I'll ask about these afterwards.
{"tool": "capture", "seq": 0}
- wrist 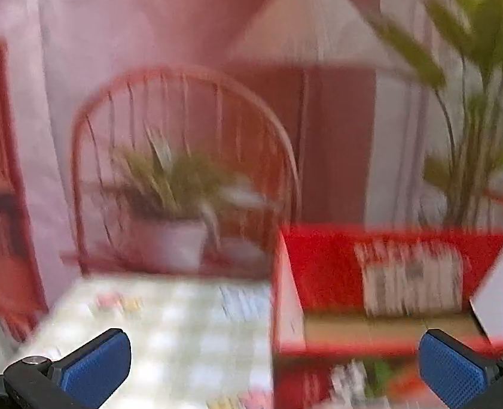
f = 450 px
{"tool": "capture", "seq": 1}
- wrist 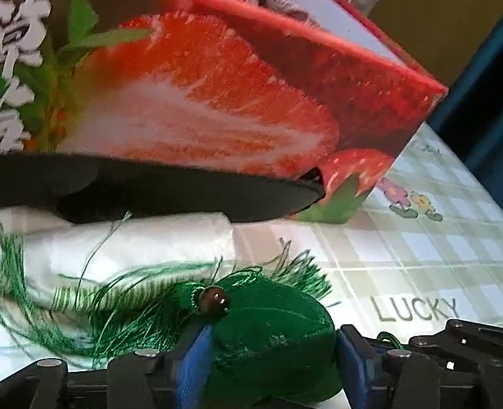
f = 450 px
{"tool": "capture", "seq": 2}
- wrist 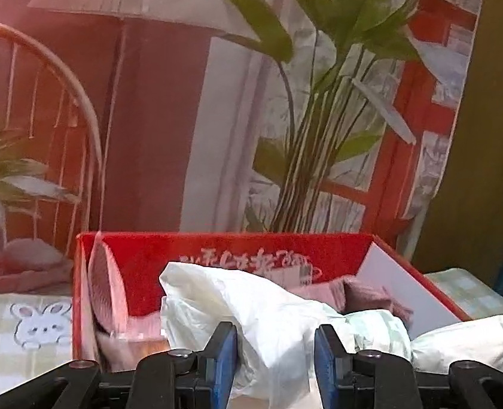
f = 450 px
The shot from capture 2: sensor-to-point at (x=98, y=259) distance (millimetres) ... 363
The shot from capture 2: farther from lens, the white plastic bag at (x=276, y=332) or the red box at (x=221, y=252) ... red box
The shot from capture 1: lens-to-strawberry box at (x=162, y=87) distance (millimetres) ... 197
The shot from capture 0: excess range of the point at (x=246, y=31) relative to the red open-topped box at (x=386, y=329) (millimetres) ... 98
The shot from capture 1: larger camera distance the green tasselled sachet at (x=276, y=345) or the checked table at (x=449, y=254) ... checked table
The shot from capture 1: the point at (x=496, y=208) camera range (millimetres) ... 515
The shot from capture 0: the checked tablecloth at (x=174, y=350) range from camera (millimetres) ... 507
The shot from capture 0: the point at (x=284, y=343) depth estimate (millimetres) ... 326
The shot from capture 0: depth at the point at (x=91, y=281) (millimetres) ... 667
